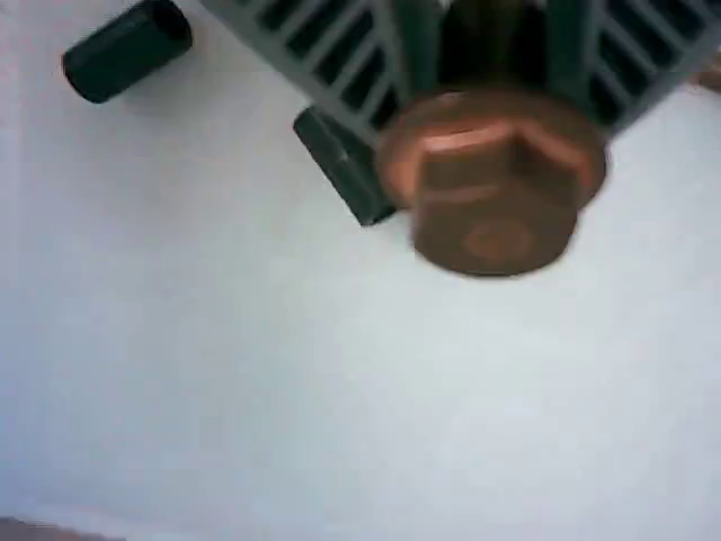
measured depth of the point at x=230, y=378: 26.7 cm
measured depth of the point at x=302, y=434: 27.0 cm
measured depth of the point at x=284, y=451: 26.6 cm
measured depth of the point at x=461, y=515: 28.2 cm
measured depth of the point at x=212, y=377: 26.5 cm
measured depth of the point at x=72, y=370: 24.9 cm
